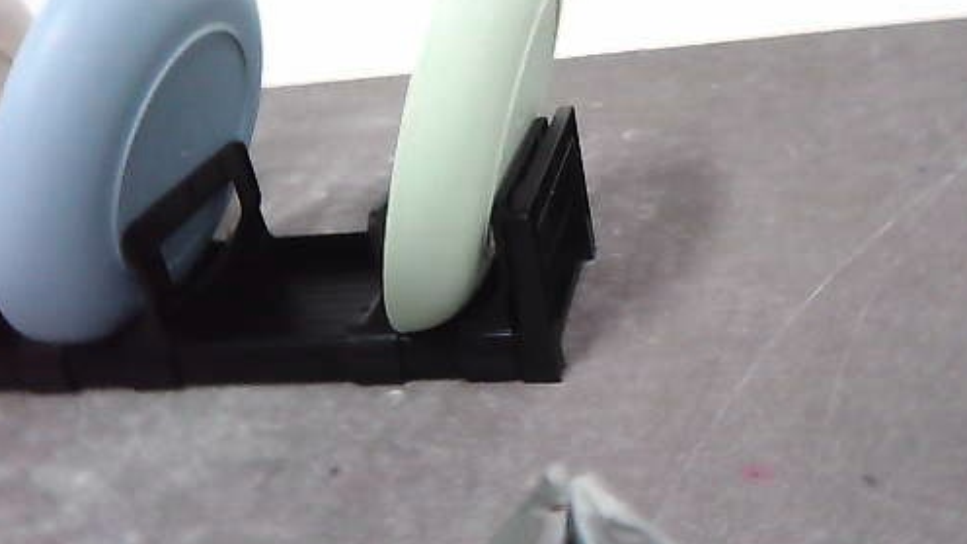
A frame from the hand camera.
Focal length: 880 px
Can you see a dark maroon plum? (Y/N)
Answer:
N
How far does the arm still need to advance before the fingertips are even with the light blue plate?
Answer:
approx. 22.3cm
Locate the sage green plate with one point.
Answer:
column 480, row 100
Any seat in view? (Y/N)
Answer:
N
